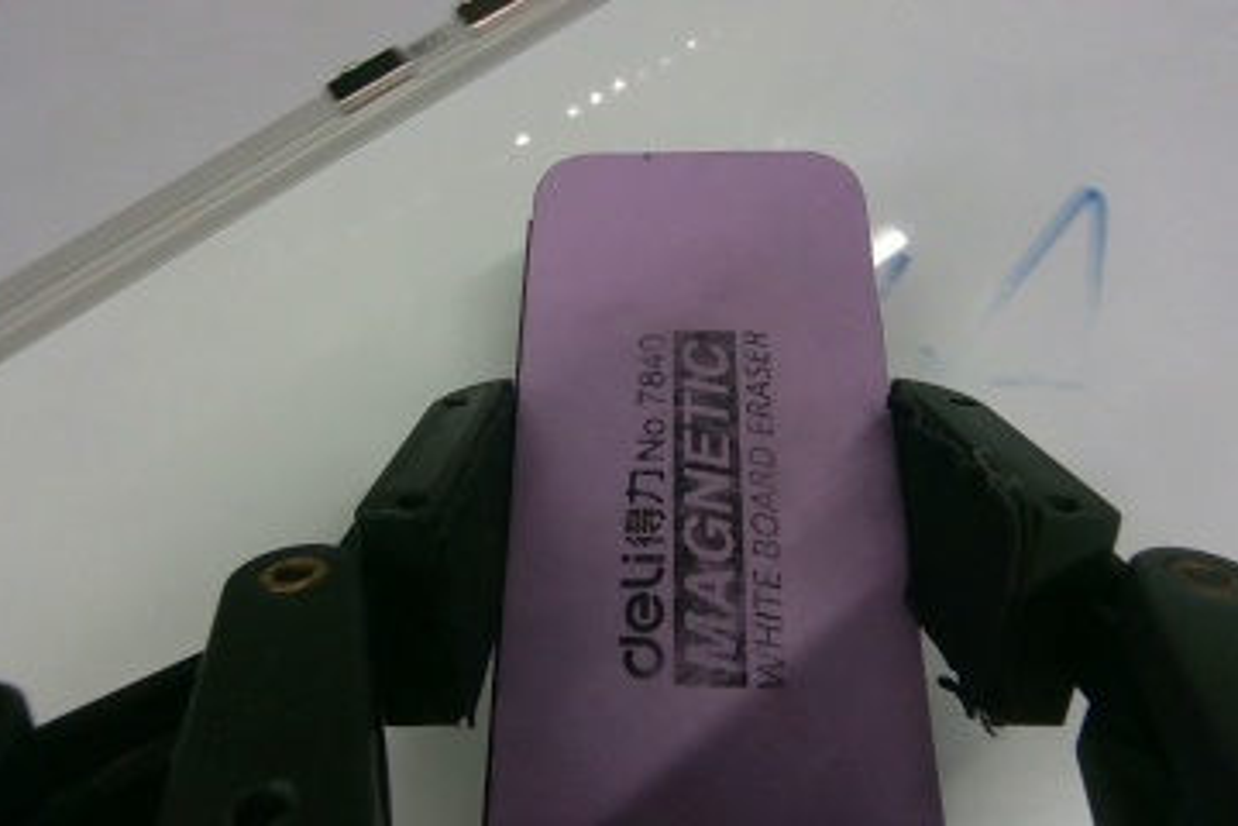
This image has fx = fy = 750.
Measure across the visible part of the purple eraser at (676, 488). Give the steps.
Real span ≈ 4.4 cm
Opposite edges: (517, 488), (895, 488)
Apparent span = 895 - 517 = 378 px
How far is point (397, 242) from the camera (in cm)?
15.0
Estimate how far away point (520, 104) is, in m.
0.16
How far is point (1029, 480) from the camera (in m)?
0.07
